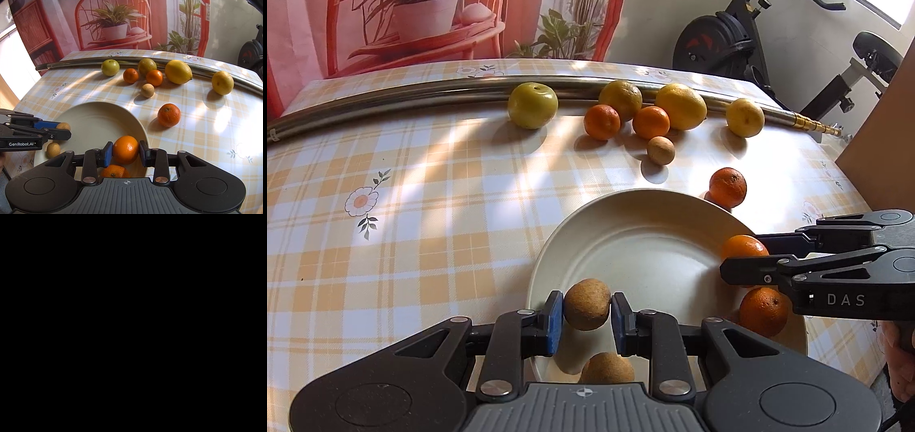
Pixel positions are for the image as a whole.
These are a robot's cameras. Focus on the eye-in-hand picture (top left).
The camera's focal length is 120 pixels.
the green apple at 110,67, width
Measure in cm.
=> 4.7
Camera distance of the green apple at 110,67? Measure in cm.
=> 28.7
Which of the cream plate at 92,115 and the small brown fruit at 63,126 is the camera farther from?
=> cream plate
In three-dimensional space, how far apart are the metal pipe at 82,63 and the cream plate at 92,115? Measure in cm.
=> 24.4
